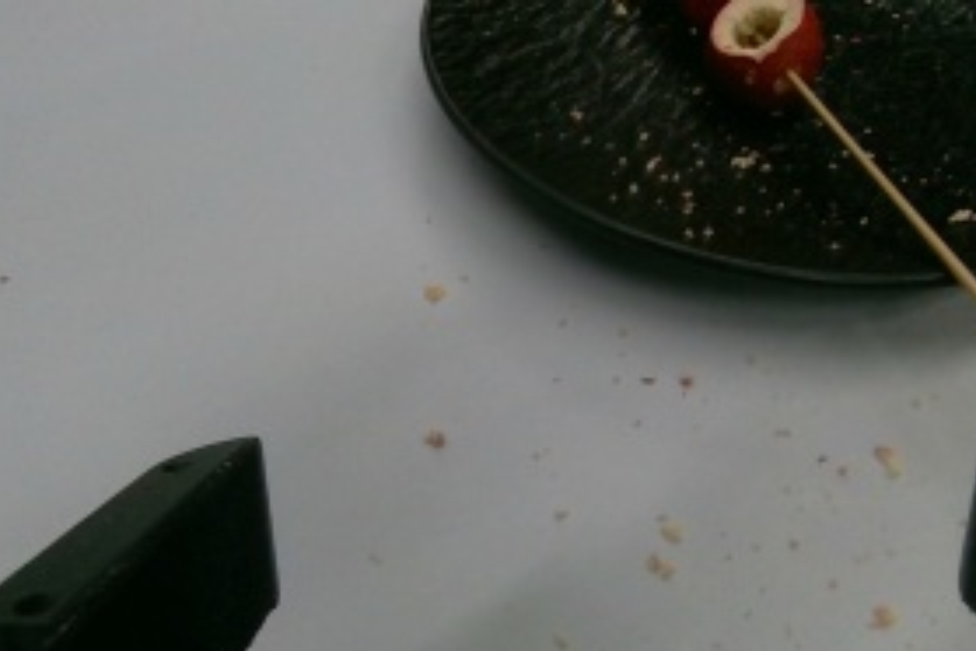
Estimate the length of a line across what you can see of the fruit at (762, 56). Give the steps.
Physical span ≈ 3.1 cm
Endpoints: (708, 56), (823, 56)
Span in pixels = 823 − 708 = 115 px
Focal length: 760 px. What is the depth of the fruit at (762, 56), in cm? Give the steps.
Depth = focal length × physical span ÷ span in pixels = 760 × 3.1 ÷ 115 = 20.5 cm
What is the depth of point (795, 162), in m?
0.204
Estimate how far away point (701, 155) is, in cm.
20.3
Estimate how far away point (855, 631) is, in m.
0.143
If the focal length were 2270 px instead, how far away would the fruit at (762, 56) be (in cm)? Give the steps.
Depth = focal length × physical span ÷ span in pixels = 2270 × 3.1 ÷ 115 = 61.2 cm
